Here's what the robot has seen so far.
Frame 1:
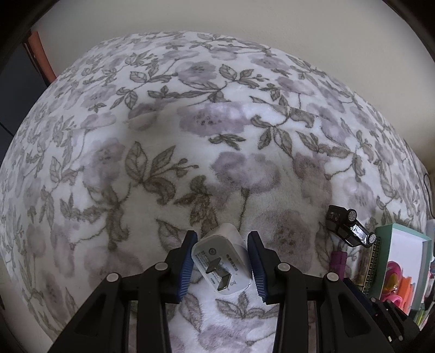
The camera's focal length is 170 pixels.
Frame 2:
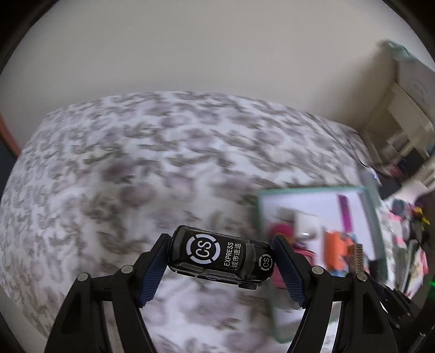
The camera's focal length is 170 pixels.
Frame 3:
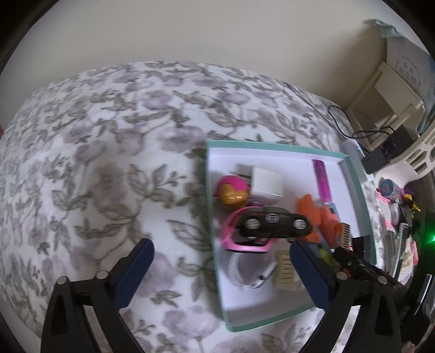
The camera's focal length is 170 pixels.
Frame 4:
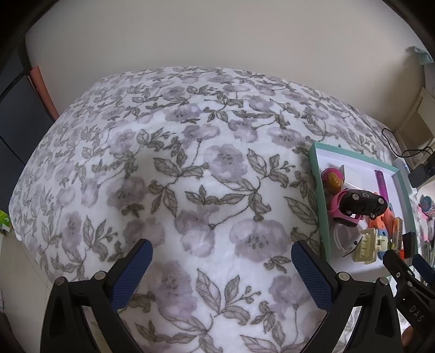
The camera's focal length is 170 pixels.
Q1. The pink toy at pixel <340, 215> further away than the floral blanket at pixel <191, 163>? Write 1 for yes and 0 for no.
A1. 0

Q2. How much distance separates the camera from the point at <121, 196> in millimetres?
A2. 225

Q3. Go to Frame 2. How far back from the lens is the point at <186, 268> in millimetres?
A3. 86

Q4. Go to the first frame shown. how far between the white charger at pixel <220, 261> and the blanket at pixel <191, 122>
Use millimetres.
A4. 141

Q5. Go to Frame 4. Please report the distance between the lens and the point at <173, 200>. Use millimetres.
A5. 224

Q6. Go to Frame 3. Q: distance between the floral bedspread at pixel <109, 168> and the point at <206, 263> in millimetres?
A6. 186

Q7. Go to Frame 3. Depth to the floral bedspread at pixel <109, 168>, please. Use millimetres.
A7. 201

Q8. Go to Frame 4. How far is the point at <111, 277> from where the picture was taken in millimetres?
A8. 62

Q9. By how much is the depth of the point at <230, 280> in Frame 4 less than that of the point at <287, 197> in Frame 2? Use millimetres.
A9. 93

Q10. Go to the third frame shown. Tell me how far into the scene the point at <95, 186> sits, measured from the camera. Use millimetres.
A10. 188

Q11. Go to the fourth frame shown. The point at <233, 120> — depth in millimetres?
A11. 301

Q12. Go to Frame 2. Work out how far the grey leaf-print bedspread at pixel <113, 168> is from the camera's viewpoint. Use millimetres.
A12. 270

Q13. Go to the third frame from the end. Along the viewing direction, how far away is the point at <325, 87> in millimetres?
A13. 372

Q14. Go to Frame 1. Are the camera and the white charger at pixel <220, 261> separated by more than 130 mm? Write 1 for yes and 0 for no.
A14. 0

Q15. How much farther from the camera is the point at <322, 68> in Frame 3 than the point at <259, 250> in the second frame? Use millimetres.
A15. 249

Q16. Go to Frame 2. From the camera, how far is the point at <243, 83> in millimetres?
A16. 394

